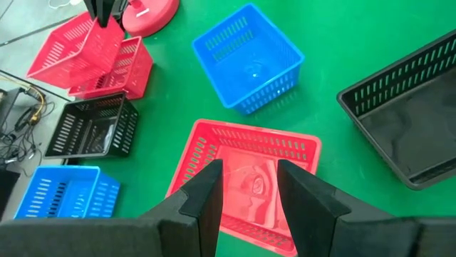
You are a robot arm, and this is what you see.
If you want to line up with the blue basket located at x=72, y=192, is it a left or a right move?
left
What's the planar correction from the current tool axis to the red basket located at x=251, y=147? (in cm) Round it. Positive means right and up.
[2, -7]
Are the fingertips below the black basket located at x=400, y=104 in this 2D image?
yes
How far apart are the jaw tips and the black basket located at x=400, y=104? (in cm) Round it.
24
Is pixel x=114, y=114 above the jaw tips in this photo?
yes
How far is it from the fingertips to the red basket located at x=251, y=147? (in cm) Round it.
19
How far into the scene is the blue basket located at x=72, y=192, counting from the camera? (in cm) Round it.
40
